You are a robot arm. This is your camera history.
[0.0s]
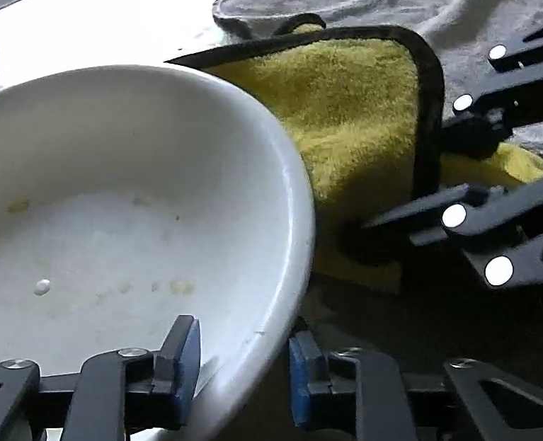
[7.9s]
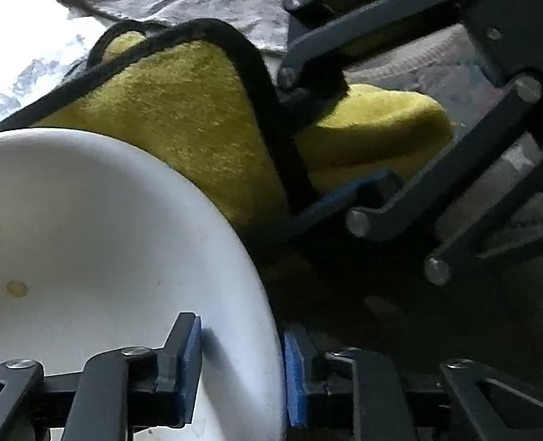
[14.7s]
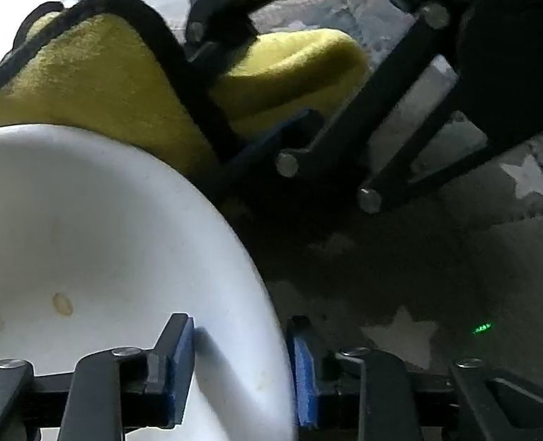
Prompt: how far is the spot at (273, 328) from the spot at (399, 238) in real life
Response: 81 mm

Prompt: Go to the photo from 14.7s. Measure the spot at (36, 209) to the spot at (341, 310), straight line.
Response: 119 mm

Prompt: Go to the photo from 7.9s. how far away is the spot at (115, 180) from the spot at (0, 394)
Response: 108 mm

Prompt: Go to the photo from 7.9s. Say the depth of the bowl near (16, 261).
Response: 193 mm

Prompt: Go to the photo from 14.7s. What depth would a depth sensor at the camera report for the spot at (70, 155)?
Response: 177 mm

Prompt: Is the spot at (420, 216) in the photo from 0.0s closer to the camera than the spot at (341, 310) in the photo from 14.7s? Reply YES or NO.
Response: YES

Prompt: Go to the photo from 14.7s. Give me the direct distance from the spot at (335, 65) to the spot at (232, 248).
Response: 72 mm

